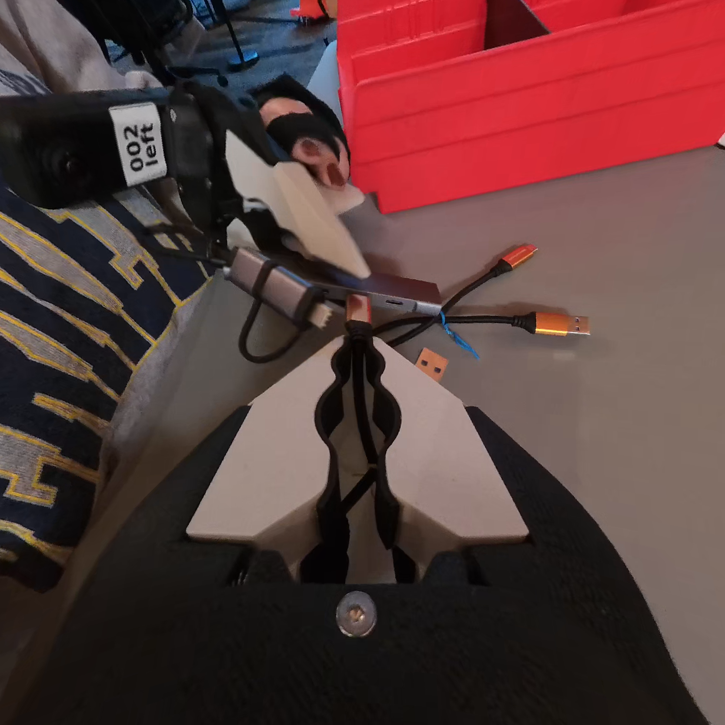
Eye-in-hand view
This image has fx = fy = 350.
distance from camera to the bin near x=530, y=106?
0.237 metres
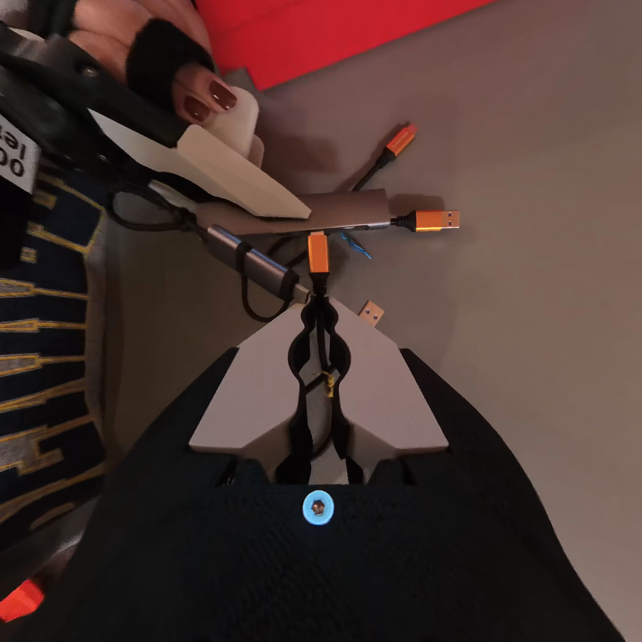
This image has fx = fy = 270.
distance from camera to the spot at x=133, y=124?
0.112 metres
